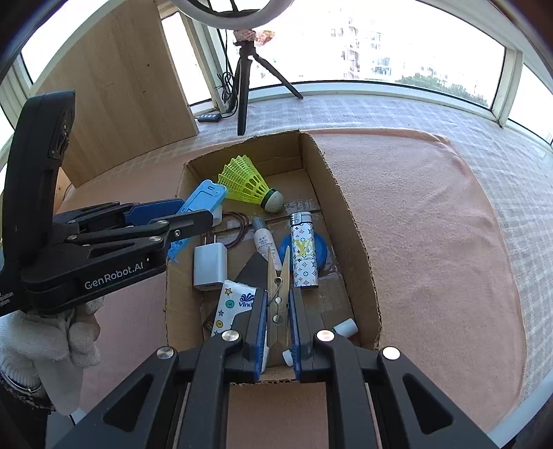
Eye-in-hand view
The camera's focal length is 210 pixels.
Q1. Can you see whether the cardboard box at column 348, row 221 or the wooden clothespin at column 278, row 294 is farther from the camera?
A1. The cardboard box.

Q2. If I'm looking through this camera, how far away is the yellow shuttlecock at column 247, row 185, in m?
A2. ~0.237 metres.

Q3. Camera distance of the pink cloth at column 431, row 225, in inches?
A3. ~8.7 inches.

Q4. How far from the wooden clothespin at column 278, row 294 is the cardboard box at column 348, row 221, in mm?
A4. ~100 millimetres.

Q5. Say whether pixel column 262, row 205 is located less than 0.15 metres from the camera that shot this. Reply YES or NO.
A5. NO.

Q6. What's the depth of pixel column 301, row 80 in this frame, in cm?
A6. ~42.6 centimetres.

